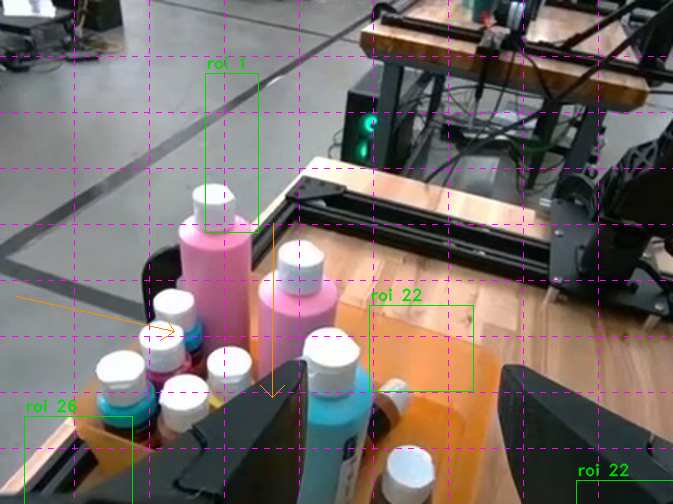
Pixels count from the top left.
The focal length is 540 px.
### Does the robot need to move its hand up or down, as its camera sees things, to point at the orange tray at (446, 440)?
Shift down.

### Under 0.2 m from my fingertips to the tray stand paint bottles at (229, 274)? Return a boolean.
false

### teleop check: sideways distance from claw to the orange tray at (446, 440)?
Best guess: 0.060 m right.

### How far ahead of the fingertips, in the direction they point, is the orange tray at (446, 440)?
Estimated 0.271 m.

